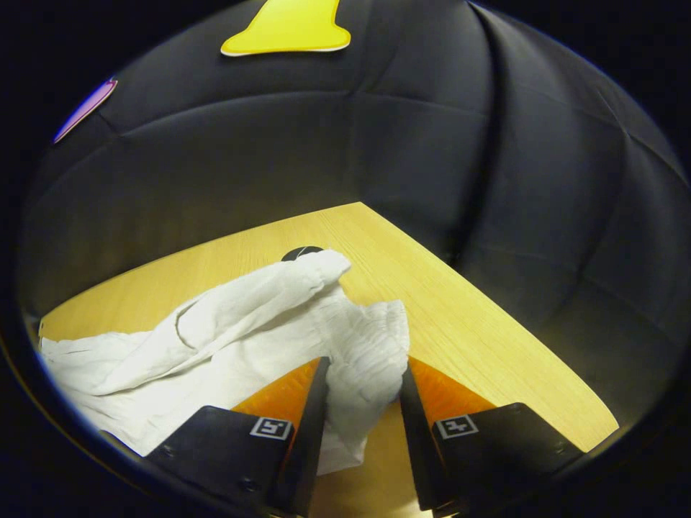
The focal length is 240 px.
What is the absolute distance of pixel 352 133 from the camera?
0.929 ft

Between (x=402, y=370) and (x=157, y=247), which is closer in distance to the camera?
(x=402, y=370)

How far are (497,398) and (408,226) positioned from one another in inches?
15.72

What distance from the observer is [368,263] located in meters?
0.241

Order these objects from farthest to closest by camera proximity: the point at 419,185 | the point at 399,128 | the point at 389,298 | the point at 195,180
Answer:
the point at 419,185 > the point at 399,128 > the point at 195,180 > the point at 389,298

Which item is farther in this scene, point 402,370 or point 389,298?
point 389,298

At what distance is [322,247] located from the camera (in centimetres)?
27.7

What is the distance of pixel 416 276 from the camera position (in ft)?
0.703

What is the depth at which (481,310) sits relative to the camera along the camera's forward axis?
16.8cm

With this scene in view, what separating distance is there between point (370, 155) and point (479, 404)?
1.183 ft

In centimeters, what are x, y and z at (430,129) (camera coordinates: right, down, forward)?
(14.1, -25.0, 31.3)

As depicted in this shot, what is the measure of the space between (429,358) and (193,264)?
0.999ft

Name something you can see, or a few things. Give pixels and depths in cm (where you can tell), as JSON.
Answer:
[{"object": "cloth", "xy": [196, 345], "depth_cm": 14.4}, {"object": "trousers", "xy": [365, 345]}]

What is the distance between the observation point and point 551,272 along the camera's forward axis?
0.330m

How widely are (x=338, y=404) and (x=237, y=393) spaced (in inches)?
2.73

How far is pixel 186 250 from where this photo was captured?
11.92 inches

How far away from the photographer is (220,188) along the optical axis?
27.0 cm

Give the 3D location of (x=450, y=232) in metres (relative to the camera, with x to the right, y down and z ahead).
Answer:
(0.230, -0.069, 0.466)
